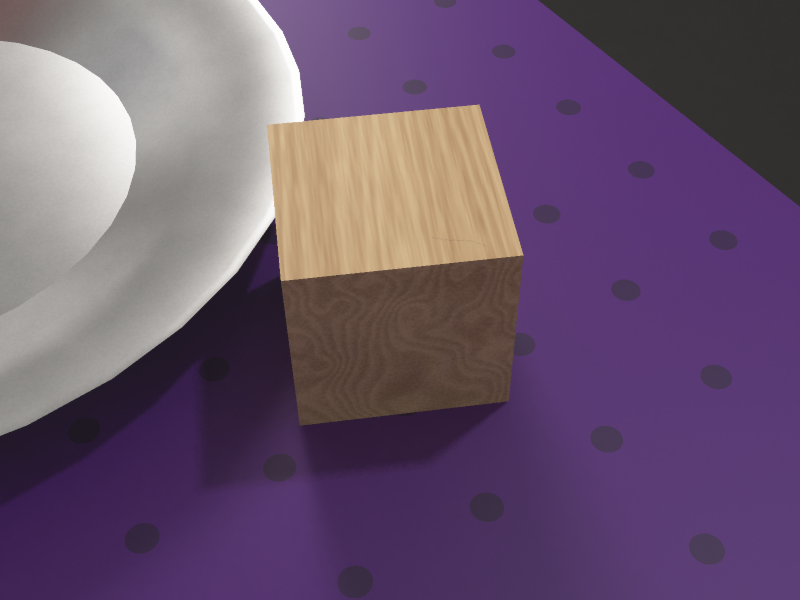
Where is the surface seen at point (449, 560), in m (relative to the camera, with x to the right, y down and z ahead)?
(0.011, 0.059, 0.257)

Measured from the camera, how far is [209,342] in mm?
301

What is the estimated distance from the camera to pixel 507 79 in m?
0.377

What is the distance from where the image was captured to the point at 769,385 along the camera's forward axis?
29.0cm

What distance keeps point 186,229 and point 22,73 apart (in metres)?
0.108

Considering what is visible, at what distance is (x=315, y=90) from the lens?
37.4 centimetres

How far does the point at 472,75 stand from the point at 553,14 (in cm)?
4.6

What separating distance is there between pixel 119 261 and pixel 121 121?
0.220 ft

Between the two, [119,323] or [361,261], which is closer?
[361,261]

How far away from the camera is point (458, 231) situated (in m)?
0.253

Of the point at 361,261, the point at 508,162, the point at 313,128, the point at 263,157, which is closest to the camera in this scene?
the point at 361,261

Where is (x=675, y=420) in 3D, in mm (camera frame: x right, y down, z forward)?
(69, 30, 283)

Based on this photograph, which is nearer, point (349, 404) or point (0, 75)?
point (349, 404)

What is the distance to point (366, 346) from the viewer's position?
264mm

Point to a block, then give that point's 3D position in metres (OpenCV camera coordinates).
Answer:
(394, 263), at (-0.001, -0.008, 0.246)

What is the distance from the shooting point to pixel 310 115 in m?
0.365

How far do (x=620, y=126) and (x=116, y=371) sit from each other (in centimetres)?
18.1

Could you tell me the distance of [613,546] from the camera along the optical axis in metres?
0.259
